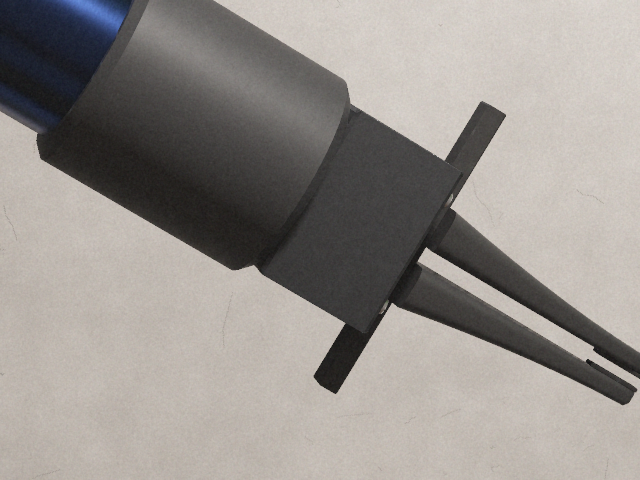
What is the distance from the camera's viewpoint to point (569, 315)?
76.6 cm

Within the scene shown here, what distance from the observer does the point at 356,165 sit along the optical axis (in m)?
0.735

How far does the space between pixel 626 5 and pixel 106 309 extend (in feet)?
0.734

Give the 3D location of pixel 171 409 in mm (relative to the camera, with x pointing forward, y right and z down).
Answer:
(1008, -55, 63)

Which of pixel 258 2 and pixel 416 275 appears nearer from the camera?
pixel 416 275

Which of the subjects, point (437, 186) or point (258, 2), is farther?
point (258, 2)

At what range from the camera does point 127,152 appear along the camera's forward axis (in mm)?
717

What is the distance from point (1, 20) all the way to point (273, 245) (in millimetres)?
95

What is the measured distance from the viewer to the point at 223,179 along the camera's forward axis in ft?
2.363

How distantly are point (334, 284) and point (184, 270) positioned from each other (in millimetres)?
275

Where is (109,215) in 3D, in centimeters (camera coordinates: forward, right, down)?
(101.0, -7.8, -0.9)

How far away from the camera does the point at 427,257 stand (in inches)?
39.77

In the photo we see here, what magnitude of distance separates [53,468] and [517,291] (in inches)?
11.79

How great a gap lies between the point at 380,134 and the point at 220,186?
1.85 inches

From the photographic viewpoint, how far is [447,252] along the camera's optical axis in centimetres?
75.1

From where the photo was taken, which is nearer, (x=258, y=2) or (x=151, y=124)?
(x=151, y=124)

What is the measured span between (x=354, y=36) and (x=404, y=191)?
0.281 meters

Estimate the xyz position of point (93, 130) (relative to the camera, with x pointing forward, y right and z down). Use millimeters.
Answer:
(715, -59, -29)

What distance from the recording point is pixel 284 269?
2.415 ft

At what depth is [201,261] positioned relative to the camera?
1.009 m

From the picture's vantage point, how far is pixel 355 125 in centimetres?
73.3
